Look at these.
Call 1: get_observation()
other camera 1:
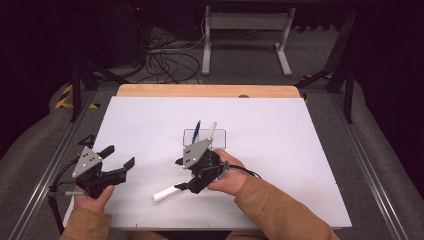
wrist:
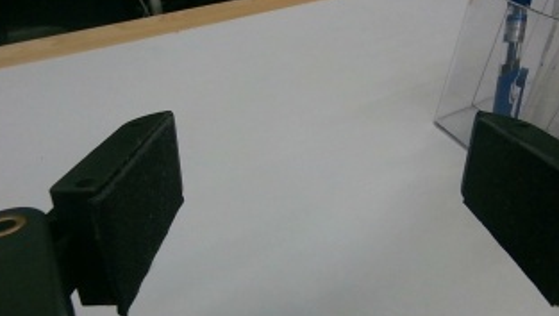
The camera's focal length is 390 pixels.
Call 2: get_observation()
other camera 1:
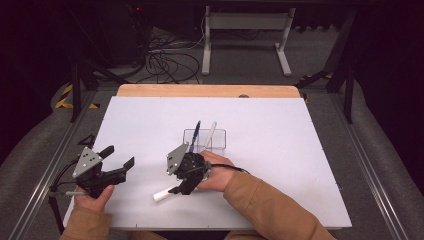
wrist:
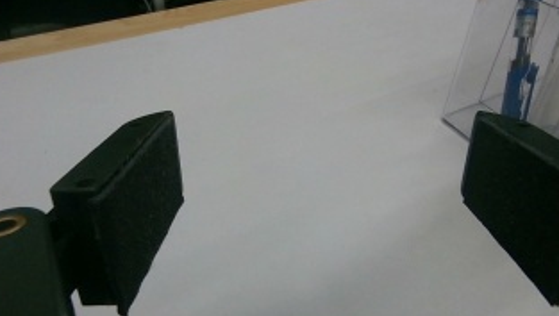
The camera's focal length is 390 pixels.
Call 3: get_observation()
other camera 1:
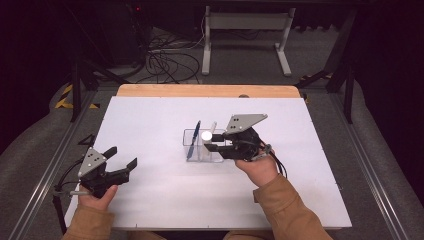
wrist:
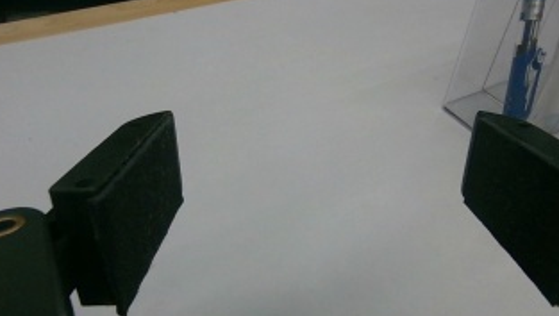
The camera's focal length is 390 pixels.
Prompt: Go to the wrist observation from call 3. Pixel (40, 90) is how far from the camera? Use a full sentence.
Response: Pixel (40, 90) appears at a camera distance of 30.2 cm.

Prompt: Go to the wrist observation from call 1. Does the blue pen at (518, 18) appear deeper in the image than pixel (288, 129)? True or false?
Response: False.

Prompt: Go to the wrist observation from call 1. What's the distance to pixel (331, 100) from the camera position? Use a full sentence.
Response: Pixel (331, 100) has a depth from the camera of 31.5 cm.

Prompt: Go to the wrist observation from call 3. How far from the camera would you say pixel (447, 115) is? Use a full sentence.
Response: Pixel (447, 115) appears at a camera distance of 27.1 cm.

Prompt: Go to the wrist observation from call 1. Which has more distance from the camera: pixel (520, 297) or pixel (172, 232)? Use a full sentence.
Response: Comparing how far pixel (172, 232) and pixel (520, 297) are from the camera, the farther is pixel (172, 232).

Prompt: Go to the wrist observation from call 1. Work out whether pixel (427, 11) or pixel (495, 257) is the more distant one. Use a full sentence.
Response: From the camera's viewpoint, the farther of pixel (427, 11) and pixel (495, 257) is pixel (427, 11).

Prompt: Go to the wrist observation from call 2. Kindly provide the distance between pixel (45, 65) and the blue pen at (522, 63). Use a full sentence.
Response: The distance from pixel (45, 65) to the blue pen at (522, 63) is 38.0 cm.

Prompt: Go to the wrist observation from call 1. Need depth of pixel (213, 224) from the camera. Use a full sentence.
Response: The depth at pixel (213, 224) is 22.9 cm.

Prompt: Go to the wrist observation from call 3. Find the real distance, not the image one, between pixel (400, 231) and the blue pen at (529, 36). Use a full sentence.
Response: In the real scene, pixel (400, 231) and the blue pen at (529, 36) are separated by 12.3 cm, point to point.

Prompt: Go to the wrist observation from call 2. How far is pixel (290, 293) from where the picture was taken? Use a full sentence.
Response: From the lens, pixel (290, 293) is about 19.1 cm away.

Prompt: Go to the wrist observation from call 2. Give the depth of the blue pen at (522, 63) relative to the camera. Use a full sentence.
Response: The picture puts the blue pen at (522, 63) at a depth of 21.1 cm.

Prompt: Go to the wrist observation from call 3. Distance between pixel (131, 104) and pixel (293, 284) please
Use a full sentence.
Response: distance from pixel (131, 104) to pixel (293, 284) is roughly 18.4 cm

